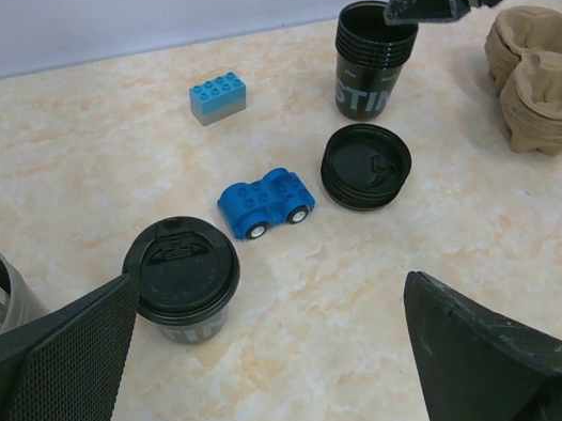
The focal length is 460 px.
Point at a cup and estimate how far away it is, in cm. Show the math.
Pixel: (374, 46)
Edges: (337, 51), (400, 70)
Size in the image = √((400 − 337)² + (70 − 51)²) = 66 px
Real size ≈ 7.4 cm
Depth = focal length × real size ÷ size in the image = 460 × 7.4 ÷ 66 = 51.6 cm
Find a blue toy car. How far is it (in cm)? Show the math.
Pixel: (267, 202)
Edges: (225, 218), (305, 188)
Size in the image = √((305 − 225)² + (218 − 188)²) = 85 px
Real size ≈ 9.4 cm
Depth = focal length × real size ÷ size in the image = 460 × 9.4 ÷ 85 = 50.9 cm
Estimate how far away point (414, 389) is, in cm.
40.2
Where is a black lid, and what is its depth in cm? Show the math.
Pixel: (182, 266)
Edges: (163, 220), (201, 321)
Size in the image = √((201 − 163)² + (321 − 220)²) = 108 px
Real size ≈ 8.6 cm
Depth = focal length × real size ÷ size in the image = 460 × 8.6 ÷ 108 = 36.6 cm
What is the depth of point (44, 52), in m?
0.648
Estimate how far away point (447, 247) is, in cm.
49.0
